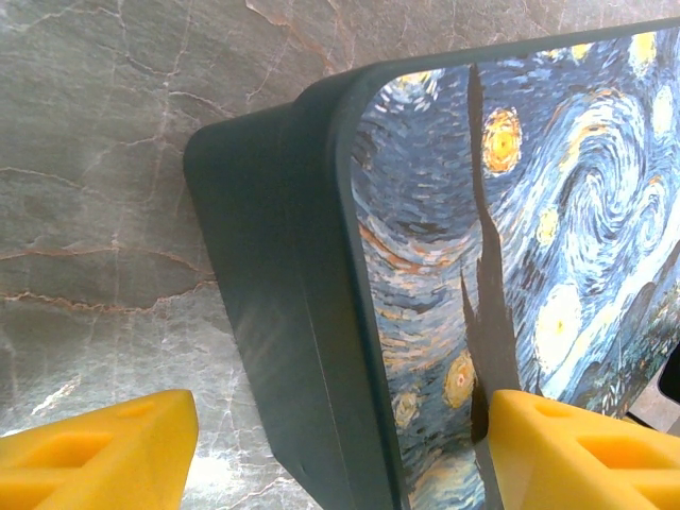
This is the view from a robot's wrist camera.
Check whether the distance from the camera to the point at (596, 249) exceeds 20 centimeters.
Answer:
no
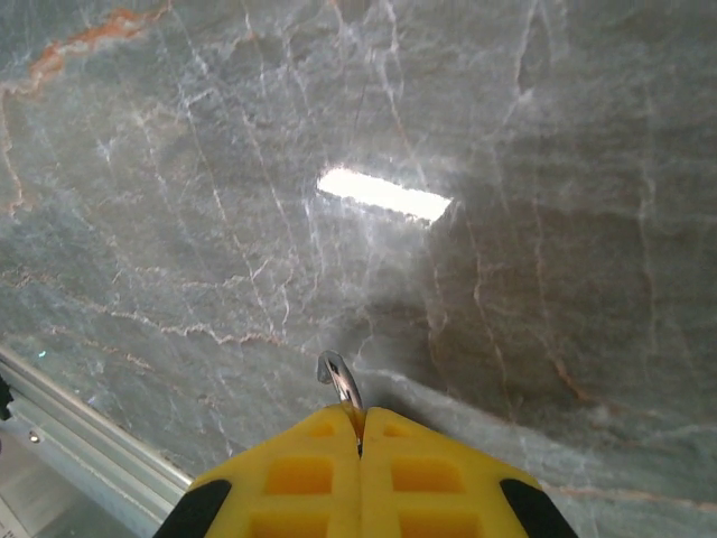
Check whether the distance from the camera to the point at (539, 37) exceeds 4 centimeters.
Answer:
yes
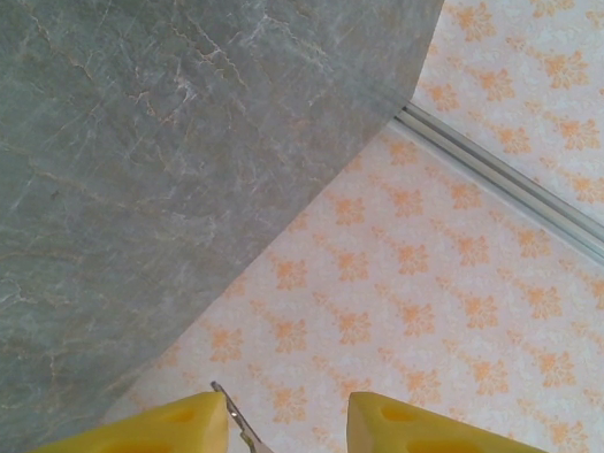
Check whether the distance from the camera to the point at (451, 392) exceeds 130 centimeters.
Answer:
no
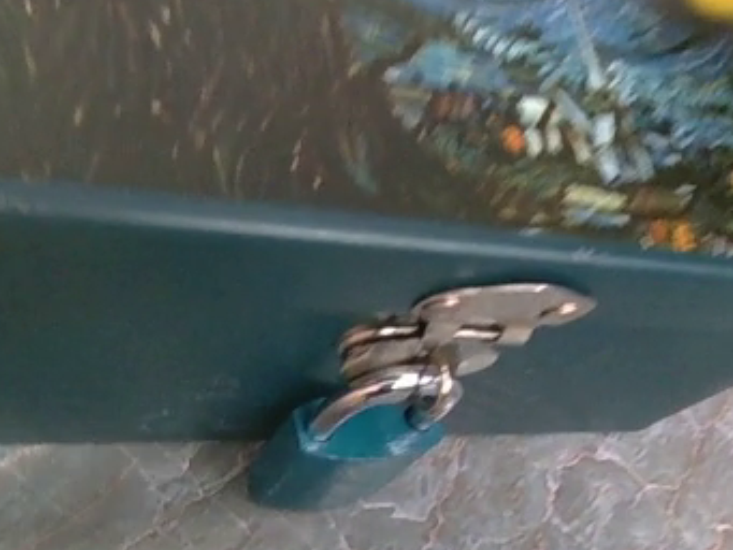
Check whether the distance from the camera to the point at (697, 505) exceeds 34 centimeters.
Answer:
no
